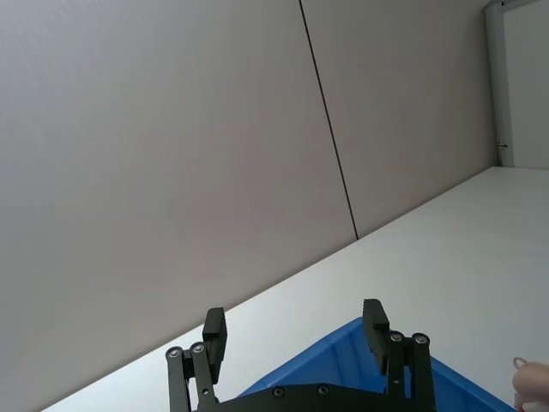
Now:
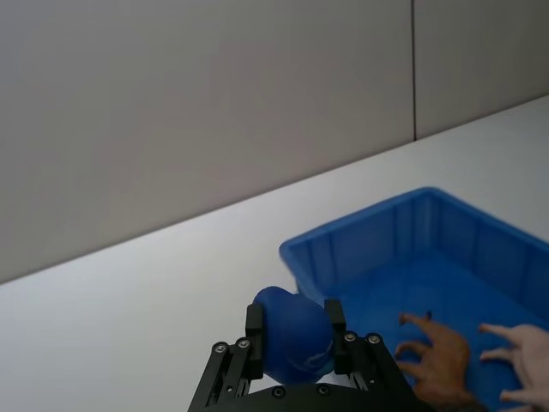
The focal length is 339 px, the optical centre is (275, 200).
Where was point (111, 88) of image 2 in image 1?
[36, 245]
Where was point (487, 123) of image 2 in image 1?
[420, 212]
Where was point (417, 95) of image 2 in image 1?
[350, 198]
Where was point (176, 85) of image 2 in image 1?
[107, 230]
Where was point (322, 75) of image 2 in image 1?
[256, 196]
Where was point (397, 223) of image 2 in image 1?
[337, 364]
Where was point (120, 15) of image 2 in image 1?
[44, 176]
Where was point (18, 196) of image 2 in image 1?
out of view
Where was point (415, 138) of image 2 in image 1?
[357, 237]
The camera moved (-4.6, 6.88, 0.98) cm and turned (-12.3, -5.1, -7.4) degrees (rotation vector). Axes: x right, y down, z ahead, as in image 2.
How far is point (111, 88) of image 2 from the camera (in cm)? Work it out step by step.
Same point in image 1: (36, 245)
Lens distortion: small
Corrected for the turn = (36, 245) rotated by (12.3, 5.1, 7.4) degrees = (79, 144)
Parallax in y = 144 - 88 = 56 px
Pixels from centre = 144 - 200 = -56 px
Depth = (focal length * move down - pixels from centre * move ahead) / parallax = (339 * 6.88 - (-56) * 0.98) / 56 = (2332.32 - (-54.88)) / 56 = 2387.2 / 56 = 42.6 cm
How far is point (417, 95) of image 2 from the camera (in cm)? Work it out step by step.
Same point in image 1: (350, 198)
Lens distortion: small
Corrected for the turn = (350, 198) rotated by (12.3, 5.1, 7.4) degrees = (389, 135)
Parallax in y = 135 - 95 = 40 px
Pixels from centre = 135 - 200 = -65 px
Depth = (focal length * move down - pixels from centre * move ahead) / parallax = (339 * 6.88 - (-65) * 0.98) / 40 = (2332.32 - (-63.7)) / 40 = 2396.02 / 40 = 59.9 cm
